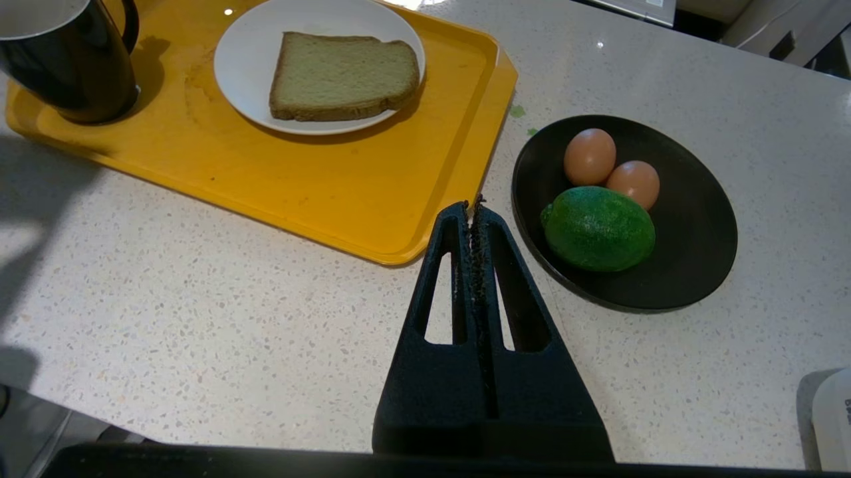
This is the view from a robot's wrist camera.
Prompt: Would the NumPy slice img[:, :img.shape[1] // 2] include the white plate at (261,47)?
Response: yes

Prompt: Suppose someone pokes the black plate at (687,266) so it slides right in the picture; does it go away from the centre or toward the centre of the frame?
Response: away from the centre

